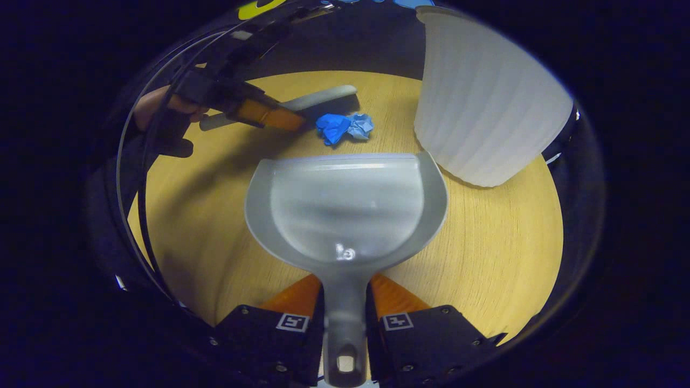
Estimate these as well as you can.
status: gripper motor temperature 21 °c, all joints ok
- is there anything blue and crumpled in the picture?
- yes, there are crumpled blue wads near the middle.
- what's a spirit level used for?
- it's used to check whether a surface is perfectly horizontal or vertical.
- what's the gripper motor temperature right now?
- the gripper motor is at 21 °c.
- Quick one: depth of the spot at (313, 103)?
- That's 21.2 cm.
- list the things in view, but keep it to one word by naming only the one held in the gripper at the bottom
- dustpan
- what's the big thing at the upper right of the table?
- it looks like a white ribbed bin.
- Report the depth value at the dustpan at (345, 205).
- 17.2 cm from the camera.
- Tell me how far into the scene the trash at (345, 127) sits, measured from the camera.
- Somewhere near 20.8 cm.
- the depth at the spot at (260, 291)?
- Estimated at 14.4 cm.
